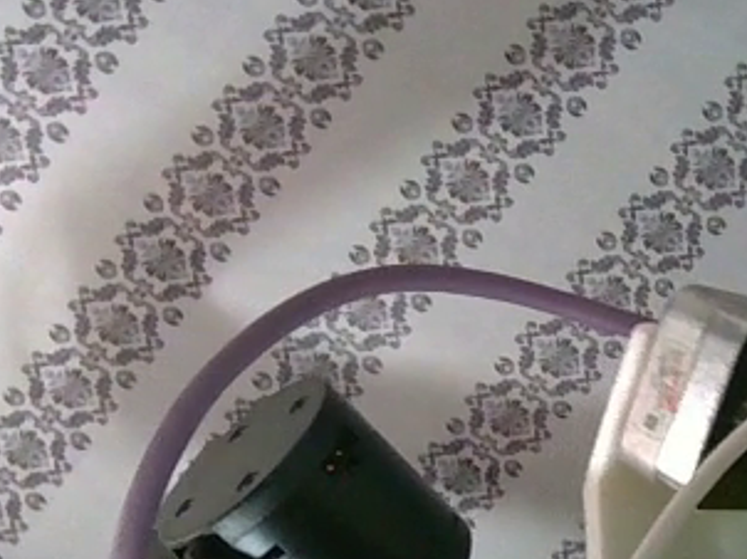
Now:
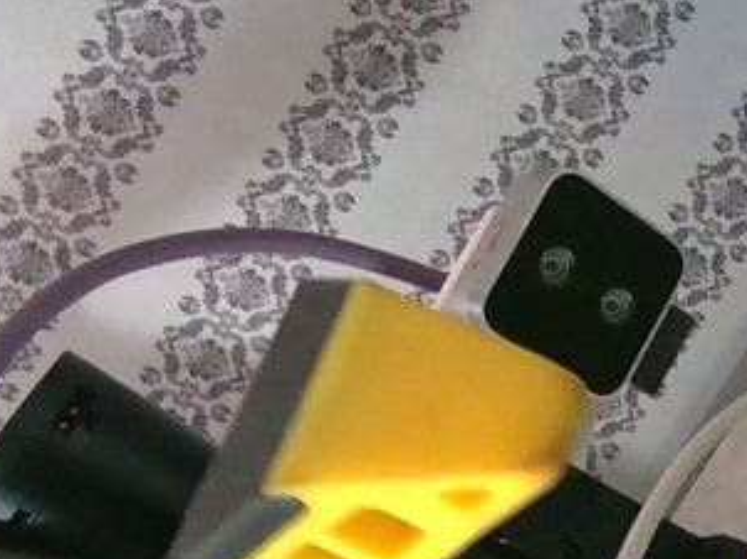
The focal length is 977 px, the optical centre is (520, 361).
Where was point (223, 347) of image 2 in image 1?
[336, 363]
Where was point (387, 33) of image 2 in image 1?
[536, 83]
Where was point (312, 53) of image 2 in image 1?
[463, 95]
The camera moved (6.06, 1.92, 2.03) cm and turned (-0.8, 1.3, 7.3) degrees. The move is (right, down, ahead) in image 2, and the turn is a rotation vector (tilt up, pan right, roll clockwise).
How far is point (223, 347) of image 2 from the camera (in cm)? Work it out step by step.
In image 1: (336, 363)
Lens distortion: small
Without the rotation = (336, 363) rotated by (0.8, -1.3, -7.3) degrees = (314, 374)
Parallax in x = 314 − 223 = 91 px
Pixels from centre = 314 − 520 = -206 px
Depth = (focal length × move right − pixels from centre × move ahead) / parallax = (977 × 6.06 − (-206) × 2.03) / 91 = (5920.62 − (-418.18)) / 91 = 6338.8 / 91 = 69.7 cm
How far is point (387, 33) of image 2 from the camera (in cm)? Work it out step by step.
In image 1: (536, 83)
Lens distortion: small
Without the rotation = (536, 83) rotated by (0.8, -1.3, -7.3) degrees = (477, 70)
Parallax in x = 477 − 387 = 90 px
Pixels from centre = 477 − 520 = -43 px
Depth = (focal length × move right − pixels from centre × move ahead) / parallax = (977 × 6.06 − (-43) × 2.03) / 90 = (5920.62 − (-87.29)) / 90 = 6007.91 / 90 = 66.8 cm
